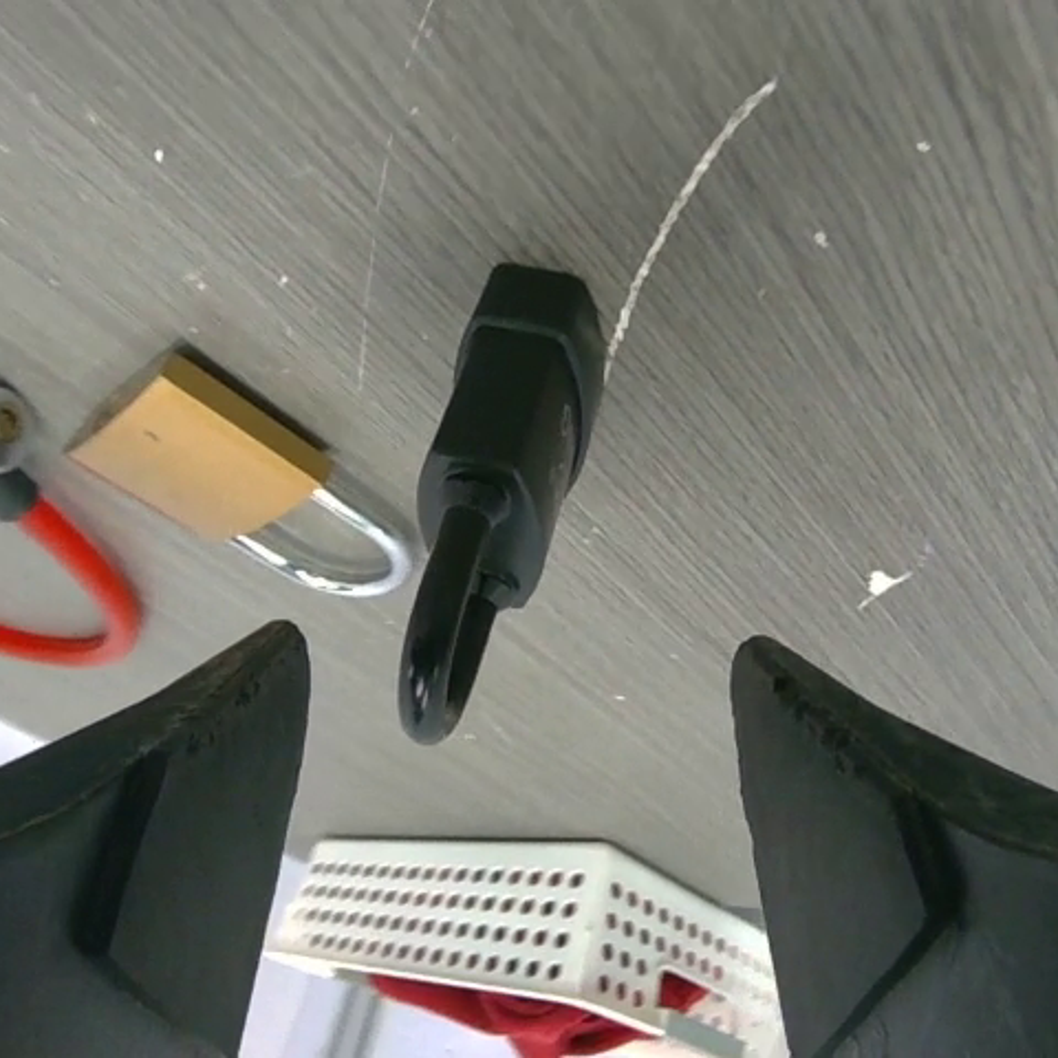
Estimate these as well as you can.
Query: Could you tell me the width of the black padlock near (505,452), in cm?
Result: roughly 2.5 cm
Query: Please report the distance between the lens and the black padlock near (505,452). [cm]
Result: Estimated at 16.7 cm.
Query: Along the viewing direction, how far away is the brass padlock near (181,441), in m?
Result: Somewhere near 0.245 m.
